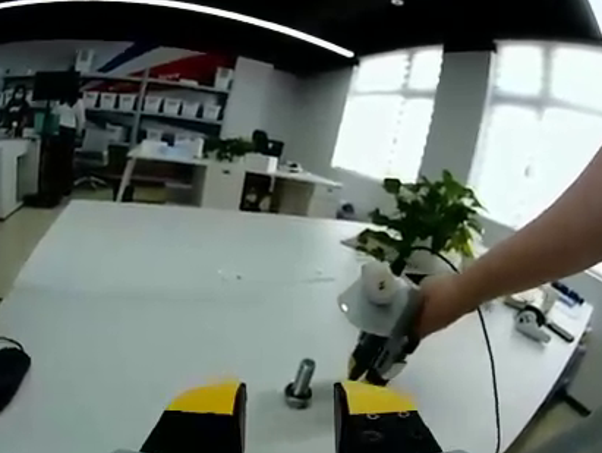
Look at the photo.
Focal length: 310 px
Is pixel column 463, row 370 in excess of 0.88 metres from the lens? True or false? False.
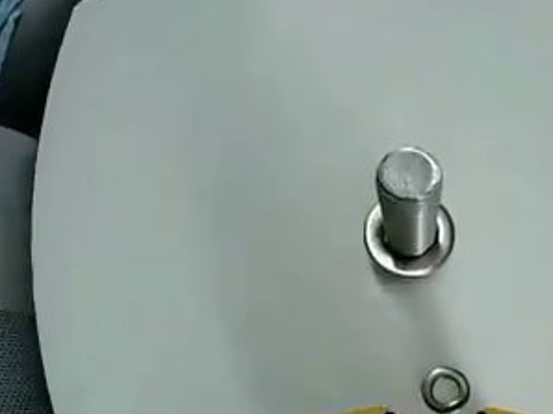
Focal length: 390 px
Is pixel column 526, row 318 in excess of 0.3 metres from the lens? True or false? False.
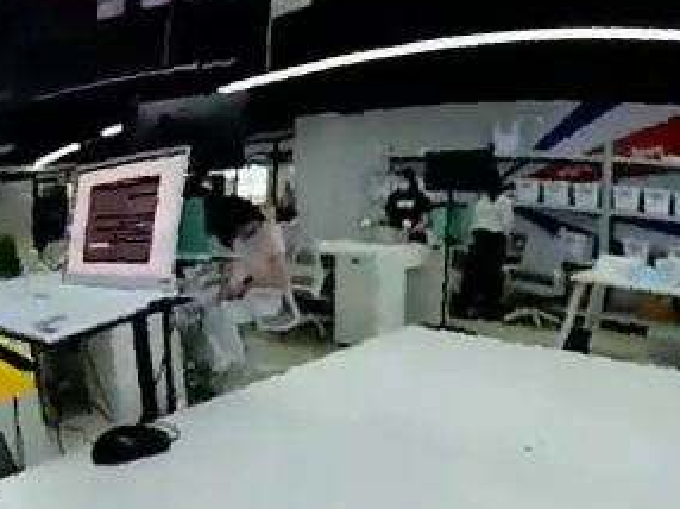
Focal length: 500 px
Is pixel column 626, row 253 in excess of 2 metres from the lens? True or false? True.
